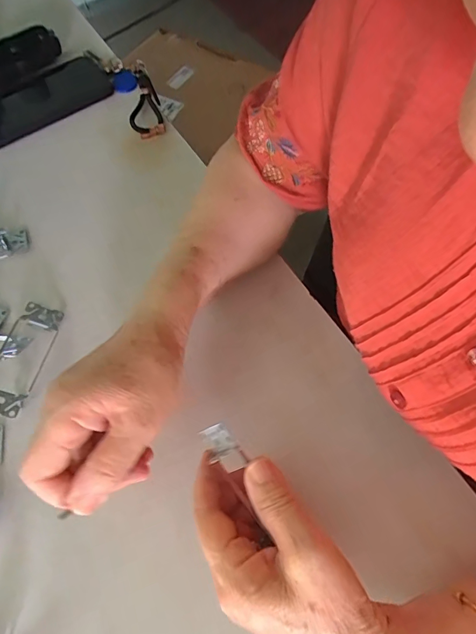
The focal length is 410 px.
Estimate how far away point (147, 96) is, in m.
0.494
